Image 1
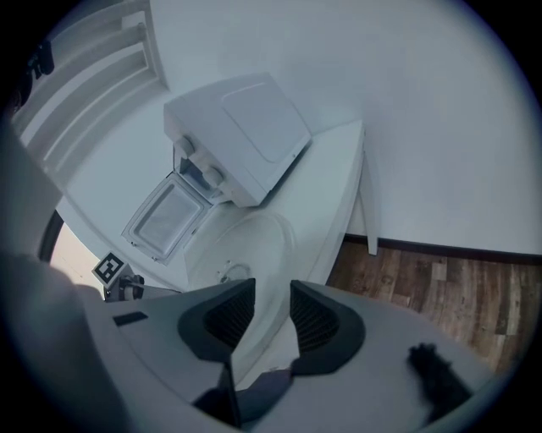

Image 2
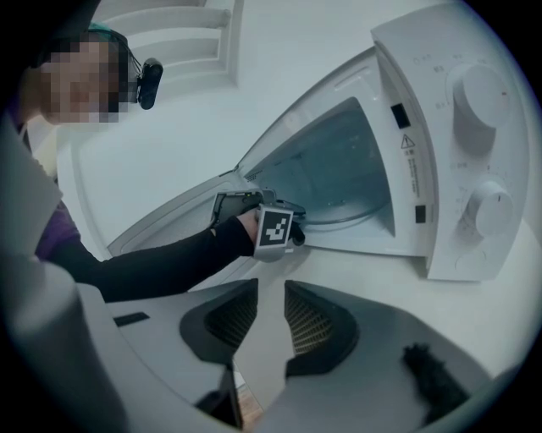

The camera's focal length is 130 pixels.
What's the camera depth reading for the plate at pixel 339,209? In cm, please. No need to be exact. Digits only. 31
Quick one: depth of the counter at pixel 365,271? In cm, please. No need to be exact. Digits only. 17
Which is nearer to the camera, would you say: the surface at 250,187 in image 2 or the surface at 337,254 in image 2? surface at 337,254 in image 2
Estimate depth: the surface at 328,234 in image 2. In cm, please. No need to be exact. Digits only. 24
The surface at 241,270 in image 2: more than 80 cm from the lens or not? No.
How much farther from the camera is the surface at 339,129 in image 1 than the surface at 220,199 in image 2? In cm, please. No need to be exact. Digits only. 10
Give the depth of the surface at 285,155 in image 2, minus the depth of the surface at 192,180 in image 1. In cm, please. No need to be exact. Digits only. -13
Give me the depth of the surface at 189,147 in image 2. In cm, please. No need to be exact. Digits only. 46
